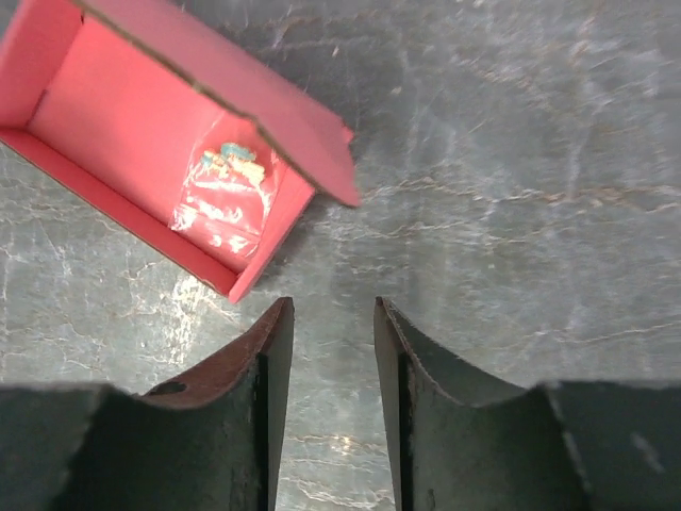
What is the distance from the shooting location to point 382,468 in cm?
19.7

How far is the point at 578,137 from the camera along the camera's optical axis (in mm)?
172

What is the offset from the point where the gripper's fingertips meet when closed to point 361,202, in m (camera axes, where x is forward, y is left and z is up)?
(0.031, -0.012, 0.041)

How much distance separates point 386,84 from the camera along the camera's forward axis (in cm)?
17.4

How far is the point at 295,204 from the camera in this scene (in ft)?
0.526

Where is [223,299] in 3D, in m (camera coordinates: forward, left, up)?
(0.190, 0.052, -0.020)

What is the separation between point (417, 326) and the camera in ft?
0.613

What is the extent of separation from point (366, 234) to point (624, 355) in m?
0.127

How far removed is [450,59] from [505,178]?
5.5 cm

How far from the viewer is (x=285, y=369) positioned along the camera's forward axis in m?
0.132

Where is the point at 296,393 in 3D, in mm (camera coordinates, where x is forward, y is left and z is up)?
(194, 20, -64)

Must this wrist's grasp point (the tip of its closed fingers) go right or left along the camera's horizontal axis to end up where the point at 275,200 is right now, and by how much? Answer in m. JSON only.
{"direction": "left", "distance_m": 0.025}

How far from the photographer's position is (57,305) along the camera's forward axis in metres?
0.194

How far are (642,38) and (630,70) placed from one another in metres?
0.013

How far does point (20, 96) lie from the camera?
17.0 centimetres

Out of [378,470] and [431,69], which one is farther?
[378,470]

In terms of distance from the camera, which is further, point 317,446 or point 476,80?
point 317,446

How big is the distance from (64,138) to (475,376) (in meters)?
0.196

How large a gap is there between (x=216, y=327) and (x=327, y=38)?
0.135 meters

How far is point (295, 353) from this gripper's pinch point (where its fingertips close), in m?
0.053

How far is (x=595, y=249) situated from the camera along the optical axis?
17.8cm

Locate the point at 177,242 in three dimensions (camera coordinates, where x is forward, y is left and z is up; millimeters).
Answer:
(178, 69, 6)

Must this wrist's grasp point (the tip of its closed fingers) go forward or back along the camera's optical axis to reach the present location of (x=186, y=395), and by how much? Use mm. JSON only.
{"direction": "back", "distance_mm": 81}

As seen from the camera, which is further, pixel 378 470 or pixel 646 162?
pixel 378 470

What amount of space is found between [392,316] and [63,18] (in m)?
0.176
